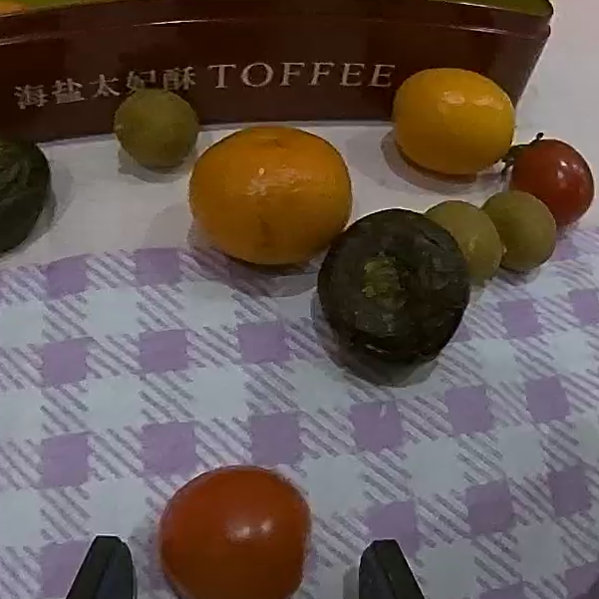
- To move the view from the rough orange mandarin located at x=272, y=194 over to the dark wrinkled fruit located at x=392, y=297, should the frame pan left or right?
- Right
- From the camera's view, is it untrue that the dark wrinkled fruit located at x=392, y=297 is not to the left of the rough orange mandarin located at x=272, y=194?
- No
